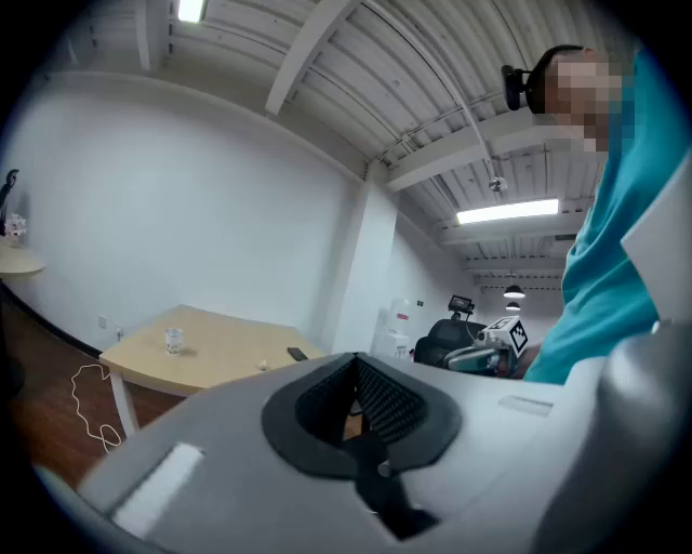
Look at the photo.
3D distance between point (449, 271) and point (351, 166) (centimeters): 306
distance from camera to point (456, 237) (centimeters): 261
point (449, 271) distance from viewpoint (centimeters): 338
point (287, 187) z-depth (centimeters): 140
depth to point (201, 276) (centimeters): 104
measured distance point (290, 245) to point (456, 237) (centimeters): 280
